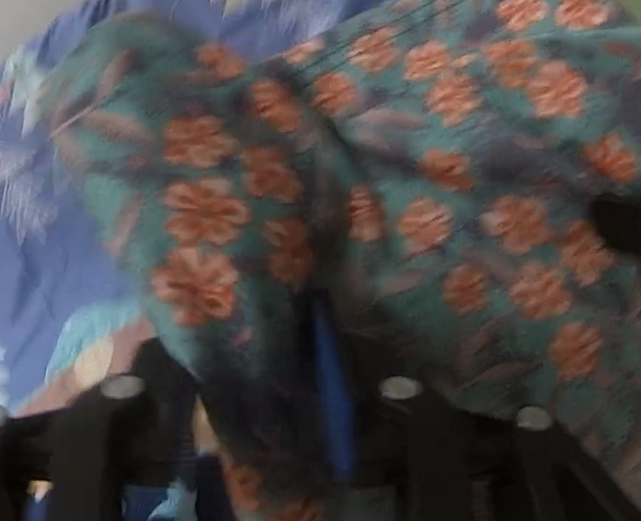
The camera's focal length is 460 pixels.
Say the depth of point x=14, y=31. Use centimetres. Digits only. 66.8
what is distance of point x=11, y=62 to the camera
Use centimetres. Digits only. 60.8
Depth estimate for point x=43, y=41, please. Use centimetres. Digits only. 61.7
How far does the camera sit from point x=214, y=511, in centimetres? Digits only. 30.2
